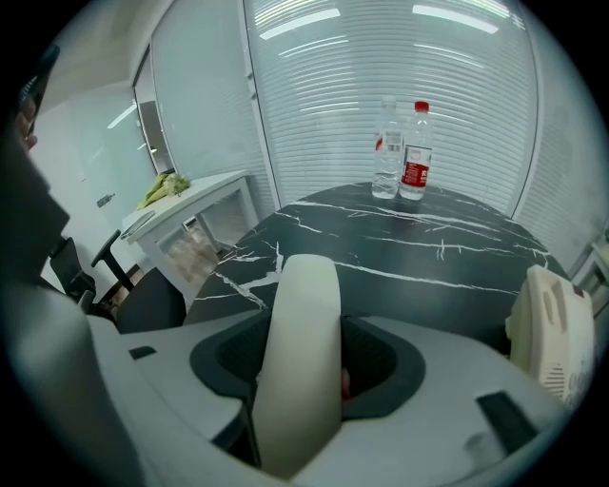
If I drew a straight line from the cream telephone handset near column 299, row 352 to the spot at column 271, row 273, how long would it be?
A) 4.3 in
B) 19.3 in
C) 11.7 in
D) 7.1 in
A) 4.3 in
Give me the difference in range between the spot at column 175, row 201 and the cream telephone handset near column 299, row 352, the first being farther.
A) 9.5 in
B) 14.4 in
B) 14.4 in
How far away does the spot at column 271, row 273 sit from the point where this was shot?
A) 3.3 in
B) 4.7 in
C) 9.8 in
D) 6.8 in
D) 6.8 in
Which has the larger depth value, the spot at column 320, row 260 or the spot at column 407, row 271?
A) the spot at column 407, row 271
B) the spot at column 320, row 260
A) the spot at column 407, row 271
